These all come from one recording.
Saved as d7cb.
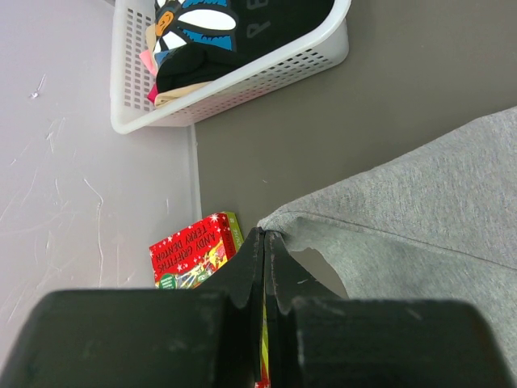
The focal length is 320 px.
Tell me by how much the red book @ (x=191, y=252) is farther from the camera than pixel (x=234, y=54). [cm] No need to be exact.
Depth-wise, the red book @ (x=191, y=252) exceeds pixel (x=234, y=54) by 6 cm.
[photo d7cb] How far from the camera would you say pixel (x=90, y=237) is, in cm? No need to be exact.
The distance from the camera to pixel (x=90, y=237) is 39 cm.
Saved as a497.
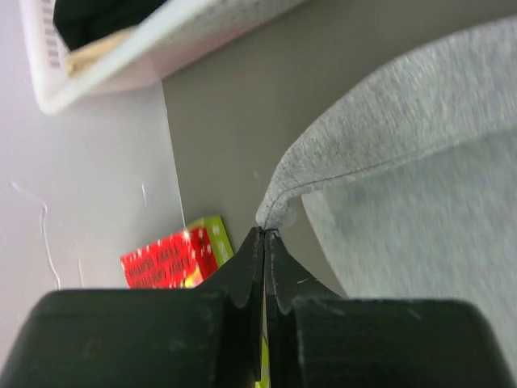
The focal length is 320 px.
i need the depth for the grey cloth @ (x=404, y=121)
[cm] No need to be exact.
The estimated depth of the grey cloth @ (x=404, y=121) from the camera is 18 cm.
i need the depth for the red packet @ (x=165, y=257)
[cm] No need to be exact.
The red packet @ (x=165, y=257) has a depth from the camera of 29 cm.
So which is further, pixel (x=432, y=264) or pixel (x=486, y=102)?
Given pixel (x=432, y=264) and pixel (x=486, y=102), the farther one from the lens is pixel (x=432, y=264).
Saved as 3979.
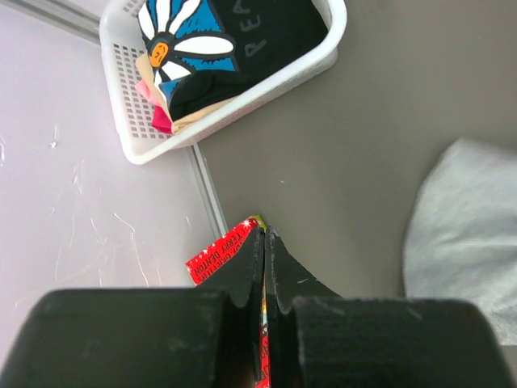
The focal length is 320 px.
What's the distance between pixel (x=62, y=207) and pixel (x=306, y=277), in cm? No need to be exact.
Measured in 3D, the distance from pixel (x=62, y=207) to pixel (x=306, y=277) is 38 cm.
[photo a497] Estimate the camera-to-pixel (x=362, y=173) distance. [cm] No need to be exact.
From the lens, pixel (x=362, y=173) is about 20 cm away.
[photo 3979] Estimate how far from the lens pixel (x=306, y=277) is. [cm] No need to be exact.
In camera coordinates, pixel (x=306, y=277) has a depth of 9 cm.
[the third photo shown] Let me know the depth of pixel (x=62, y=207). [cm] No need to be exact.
From the lens, pixel (x=62, y=207) is about 37 cm away.
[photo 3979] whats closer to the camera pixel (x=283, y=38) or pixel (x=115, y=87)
Of pixel (x=115, y=87) and pixel (x=283, y=38), the one nearer the lens is pixel (x=283, y=38).
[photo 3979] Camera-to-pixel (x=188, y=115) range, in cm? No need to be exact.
The depth of pixel (x=188, y=115) is 39 cm.
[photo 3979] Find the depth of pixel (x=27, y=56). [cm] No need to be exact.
Pixel (x=27, y=56) lies at roughly 40 cm from the camera.
